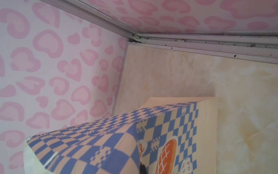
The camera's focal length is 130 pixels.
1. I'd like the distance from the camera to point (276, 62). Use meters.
I'd say 0.229 m.
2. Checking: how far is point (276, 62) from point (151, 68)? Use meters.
roughly 0.270 m
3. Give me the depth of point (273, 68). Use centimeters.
That's 22.3 cm.
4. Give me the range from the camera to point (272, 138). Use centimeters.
I'd say 21.4 cm.
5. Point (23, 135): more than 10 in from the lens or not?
Yes
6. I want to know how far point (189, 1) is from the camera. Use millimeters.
Depth: 252 mm.
